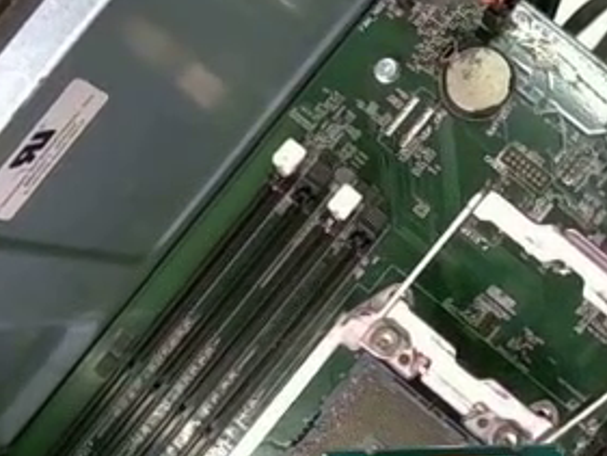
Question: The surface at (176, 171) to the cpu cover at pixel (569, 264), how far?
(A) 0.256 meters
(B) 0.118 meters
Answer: (B) 0.118 meters

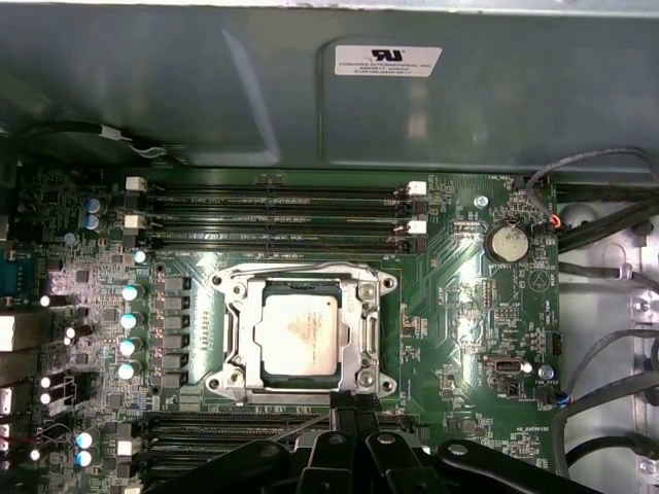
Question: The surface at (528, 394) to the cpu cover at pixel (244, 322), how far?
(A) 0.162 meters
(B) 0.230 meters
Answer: (A) 0.162 meters

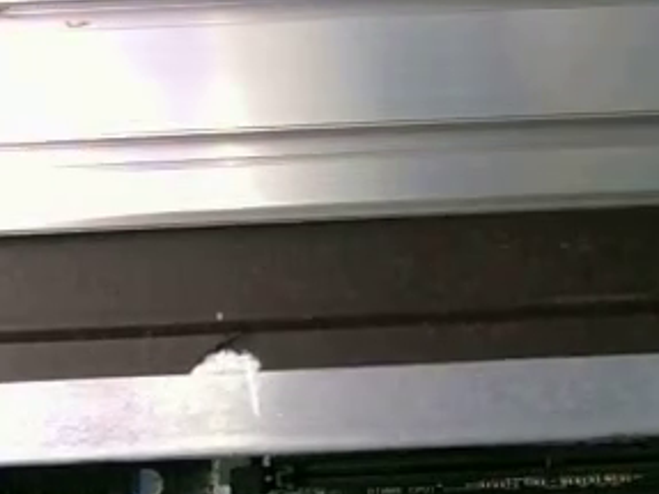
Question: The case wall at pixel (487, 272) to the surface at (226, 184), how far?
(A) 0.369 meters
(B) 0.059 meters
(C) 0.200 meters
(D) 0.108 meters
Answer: (C) 0.200 meters

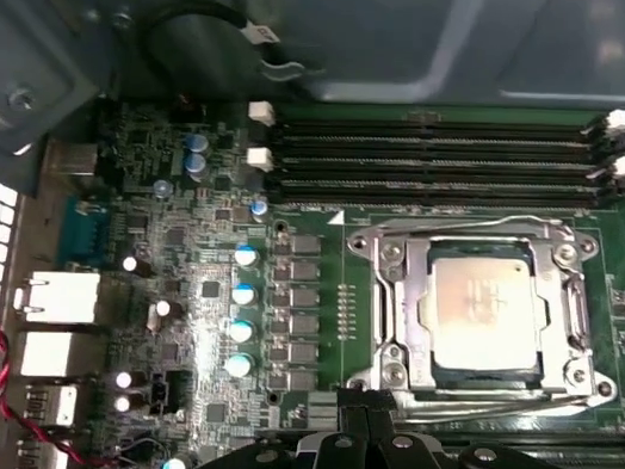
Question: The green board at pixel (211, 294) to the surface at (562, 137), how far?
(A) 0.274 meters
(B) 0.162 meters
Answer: (B) 0.162 meters

